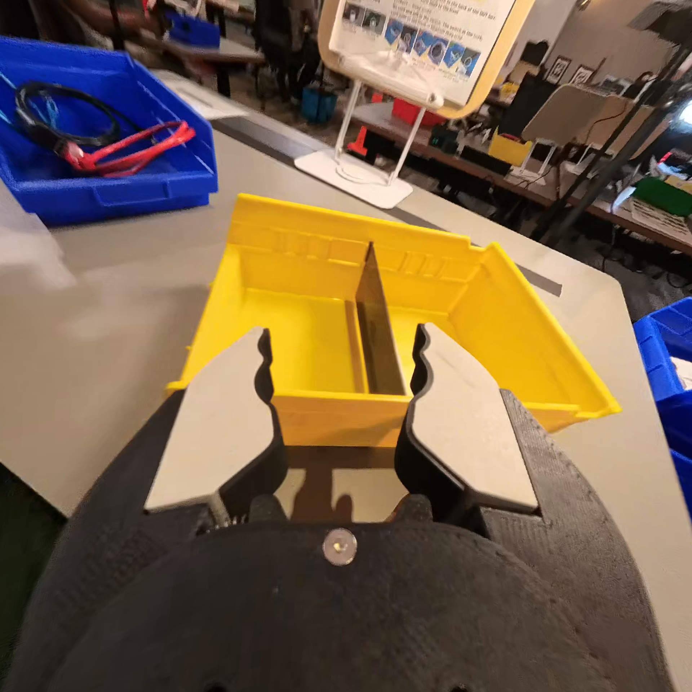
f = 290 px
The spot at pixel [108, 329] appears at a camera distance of 26.6 centimetres.
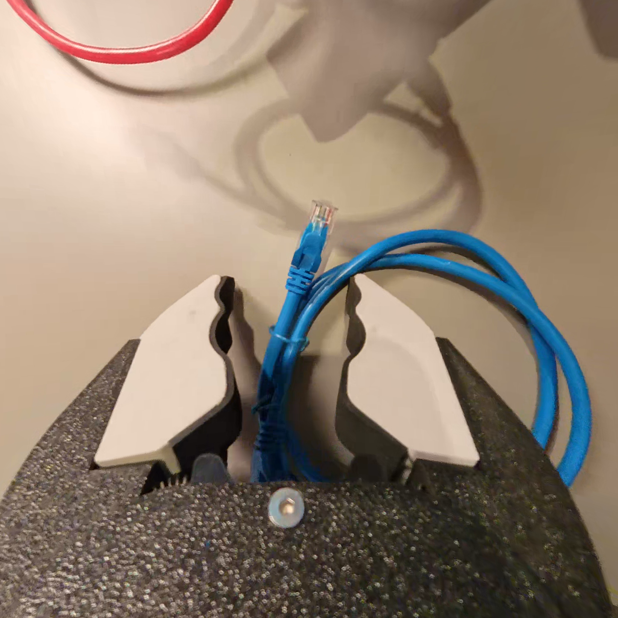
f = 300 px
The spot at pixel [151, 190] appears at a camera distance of 14.4 centimetres.
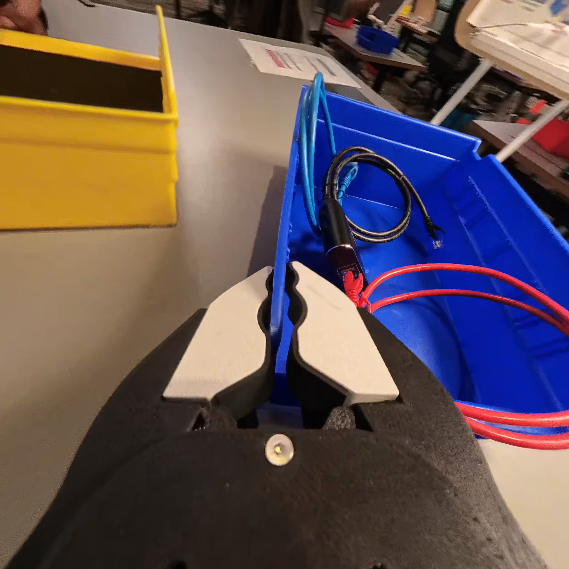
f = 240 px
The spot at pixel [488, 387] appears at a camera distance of 19.8 centimetres.
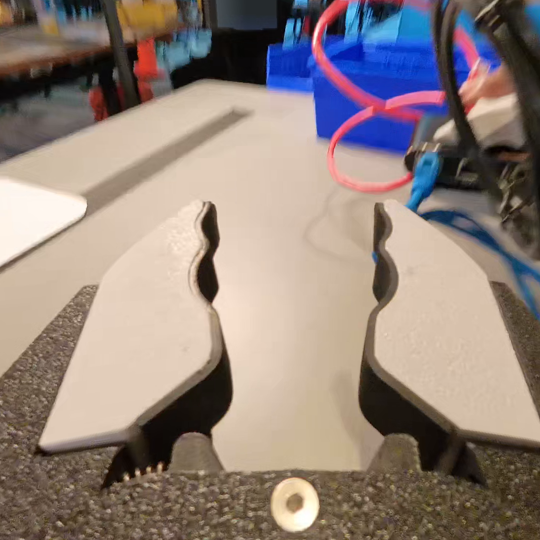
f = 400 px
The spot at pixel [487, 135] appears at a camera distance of 19.7 centimetres.
